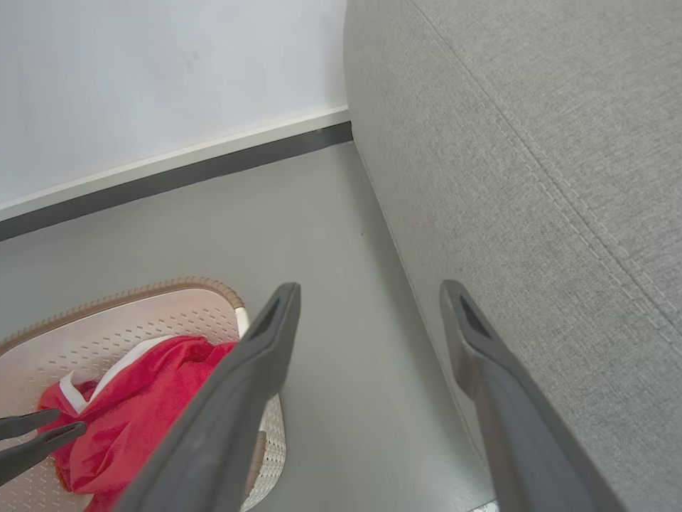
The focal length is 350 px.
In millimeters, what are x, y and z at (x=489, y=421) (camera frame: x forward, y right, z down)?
(69, 32, 36)

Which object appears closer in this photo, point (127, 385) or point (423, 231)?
point (423, 231)

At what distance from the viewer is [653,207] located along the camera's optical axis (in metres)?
0.125

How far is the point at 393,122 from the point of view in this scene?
28.5cm

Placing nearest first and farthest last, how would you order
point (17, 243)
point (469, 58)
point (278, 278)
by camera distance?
point (469, 58), point (278, 278), point (17, 243)

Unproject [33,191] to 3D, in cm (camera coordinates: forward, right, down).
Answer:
(61.4, -50.3, -10.5)

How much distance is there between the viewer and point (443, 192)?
0.722 ft

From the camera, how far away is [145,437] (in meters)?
0.338

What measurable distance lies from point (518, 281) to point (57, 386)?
0.475m

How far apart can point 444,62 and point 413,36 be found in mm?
48

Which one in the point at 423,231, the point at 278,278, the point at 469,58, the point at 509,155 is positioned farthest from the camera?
the point at 278,278

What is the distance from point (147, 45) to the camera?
49.2 cm

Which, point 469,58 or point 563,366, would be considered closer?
point 563,366

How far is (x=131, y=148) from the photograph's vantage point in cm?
59.6

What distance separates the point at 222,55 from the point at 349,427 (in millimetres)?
526

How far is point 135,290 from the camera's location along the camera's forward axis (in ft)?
1.240

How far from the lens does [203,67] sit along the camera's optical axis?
1.730ft

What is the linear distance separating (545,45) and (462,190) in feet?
0.290

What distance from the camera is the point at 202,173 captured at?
25.59 inches

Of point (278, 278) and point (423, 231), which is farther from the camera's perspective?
point (278, 278)

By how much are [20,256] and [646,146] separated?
0.845 metres

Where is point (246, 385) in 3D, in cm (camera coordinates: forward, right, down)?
(7.8, -2.1, 2.9)

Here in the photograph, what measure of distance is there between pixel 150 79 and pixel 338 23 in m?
0.276
